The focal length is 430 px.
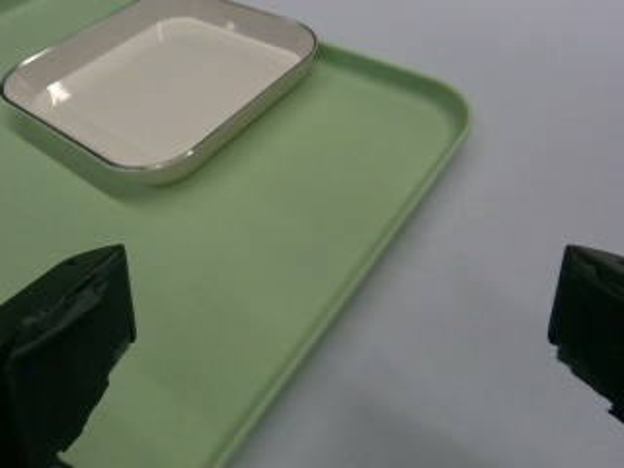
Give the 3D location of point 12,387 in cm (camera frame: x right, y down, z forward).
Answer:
(-3.9, 2.0, 5.4)

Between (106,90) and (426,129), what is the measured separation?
0.658 feet

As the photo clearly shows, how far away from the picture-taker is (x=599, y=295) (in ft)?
0.24

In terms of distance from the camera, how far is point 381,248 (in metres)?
0.18

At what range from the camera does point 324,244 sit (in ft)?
0.62

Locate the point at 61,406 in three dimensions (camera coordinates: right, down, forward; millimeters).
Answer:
(-38, 26, 63)

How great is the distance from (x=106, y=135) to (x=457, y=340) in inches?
8.47

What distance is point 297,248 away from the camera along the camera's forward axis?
0.19 m

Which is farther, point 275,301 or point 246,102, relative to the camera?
point 246,102

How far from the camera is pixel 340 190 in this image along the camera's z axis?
0.21 meters

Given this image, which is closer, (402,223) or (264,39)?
(402,223)

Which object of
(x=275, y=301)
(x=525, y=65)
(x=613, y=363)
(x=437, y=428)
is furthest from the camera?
(x=525, y=65)

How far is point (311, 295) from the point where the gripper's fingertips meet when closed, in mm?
66

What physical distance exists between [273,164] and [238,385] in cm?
11.3

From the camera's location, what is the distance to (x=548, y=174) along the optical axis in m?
0.21

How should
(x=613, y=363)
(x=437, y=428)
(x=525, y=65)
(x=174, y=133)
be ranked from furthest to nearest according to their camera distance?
(x=525, y=65) → (x=174, y=133) → (x=437, y=428) → (x=613, y=363)

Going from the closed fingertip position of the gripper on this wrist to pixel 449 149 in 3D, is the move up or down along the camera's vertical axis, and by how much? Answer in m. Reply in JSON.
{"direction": "up", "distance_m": 0.049}

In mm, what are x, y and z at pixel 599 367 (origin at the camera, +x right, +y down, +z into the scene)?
(51, 24, 76)

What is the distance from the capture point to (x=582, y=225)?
0.19 metres

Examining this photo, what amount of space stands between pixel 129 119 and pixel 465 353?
0.22m

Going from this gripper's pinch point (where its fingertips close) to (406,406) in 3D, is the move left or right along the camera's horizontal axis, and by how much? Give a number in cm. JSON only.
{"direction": "right", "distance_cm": 2.7}

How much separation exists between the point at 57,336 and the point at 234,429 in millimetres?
100

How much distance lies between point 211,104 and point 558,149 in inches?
7.66

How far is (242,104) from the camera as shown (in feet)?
0.83

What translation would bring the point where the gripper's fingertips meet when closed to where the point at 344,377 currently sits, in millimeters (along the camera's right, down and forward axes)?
(5, 47, 45)

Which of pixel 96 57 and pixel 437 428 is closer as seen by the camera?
pixel 437 428

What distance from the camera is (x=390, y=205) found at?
20.1 cm
